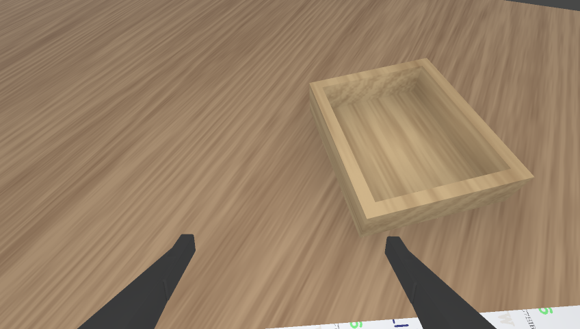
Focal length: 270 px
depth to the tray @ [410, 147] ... 0.172 meters
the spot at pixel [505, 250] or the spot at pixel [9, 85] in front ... The spot at pixel [505, 250]
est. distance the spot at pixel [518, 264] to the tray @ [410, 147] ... 0.080 meters
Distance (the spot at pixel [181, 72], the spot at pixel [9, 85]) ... 0.164 meters
